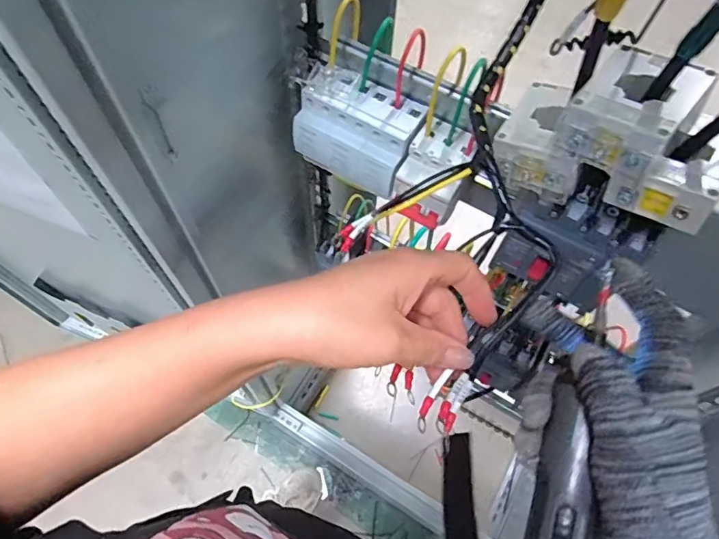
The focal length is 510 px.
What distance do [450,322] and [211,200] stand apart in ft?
1.05

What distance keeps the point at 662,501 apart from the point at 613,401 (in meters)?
0.05

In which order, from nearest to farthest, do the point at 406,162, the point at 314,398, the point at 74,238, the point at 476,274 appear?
the point at 476,274, the point at 406,162, the point at 74,238, the point at 314,398

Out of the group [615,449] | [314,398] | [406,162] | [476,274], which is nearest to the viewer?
[615,449]

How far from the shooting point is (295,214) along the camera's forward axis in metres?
0.72

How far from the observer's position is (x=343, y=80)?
46.9 cm

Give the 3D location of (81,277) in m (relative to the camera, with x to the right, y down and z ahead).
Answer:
(-0.504, 0.014, 0.901)

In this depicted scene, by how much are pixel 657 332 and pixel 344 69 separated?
34.2cm

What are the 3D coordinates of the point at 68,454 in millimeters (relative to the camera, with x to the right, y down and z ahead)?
(-148, 94, 254)

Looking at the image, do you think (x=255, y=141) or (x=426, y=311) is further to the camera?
(x=255, y=141)

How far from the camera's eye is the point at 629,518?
243 millimetres

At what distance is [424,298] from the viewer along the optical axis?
0.32m

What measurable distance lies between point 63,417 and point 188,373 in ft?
0.22

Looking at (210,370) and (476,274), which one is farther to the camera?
(476,274)

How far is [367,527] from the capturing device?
1.19m

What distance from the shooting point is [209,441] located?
4.073ft

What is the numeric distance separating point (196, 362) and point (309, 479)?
1.05 meters

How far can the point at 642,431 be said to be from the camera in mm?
249

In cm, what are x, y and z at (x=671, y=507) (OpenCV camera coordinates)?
(14.2, 10.9, 23.8)

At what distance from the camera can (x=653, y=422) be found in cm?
25.4

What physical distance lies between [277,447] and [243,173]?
876 mm

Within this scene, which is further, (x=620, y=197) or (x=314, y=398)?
(x=314, y=398)

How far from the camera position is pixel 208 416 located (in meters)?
1.27
